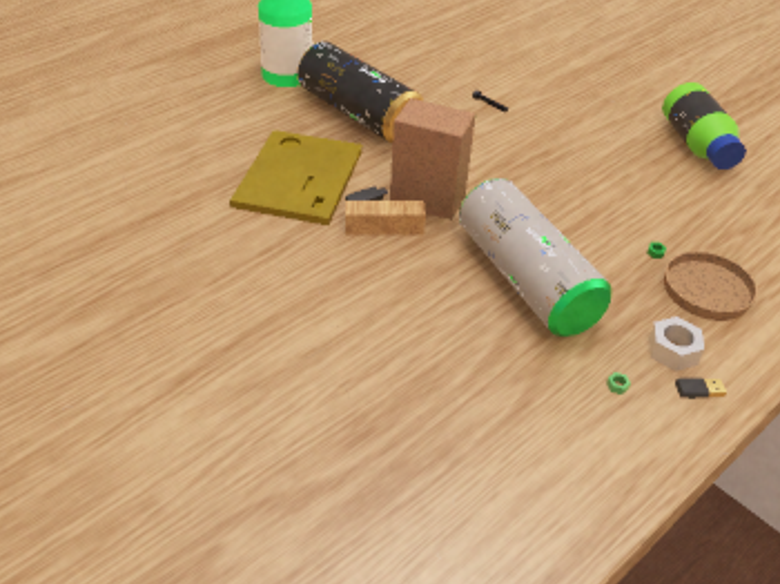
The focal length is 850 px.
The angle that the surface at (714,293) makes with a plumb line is 89°.
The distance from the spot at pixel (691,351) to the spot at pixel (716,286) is 0.093 m.
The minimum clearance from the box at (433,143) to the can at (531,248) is 0.017 m.
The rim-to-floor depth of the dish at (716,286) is 0.008 m.
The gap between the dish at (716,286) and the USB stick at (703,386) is 0.060 m.
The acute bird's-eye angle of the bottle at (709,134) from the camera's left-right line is 80°.
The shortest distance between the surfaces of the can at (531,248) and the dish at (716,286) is 0.062 m.
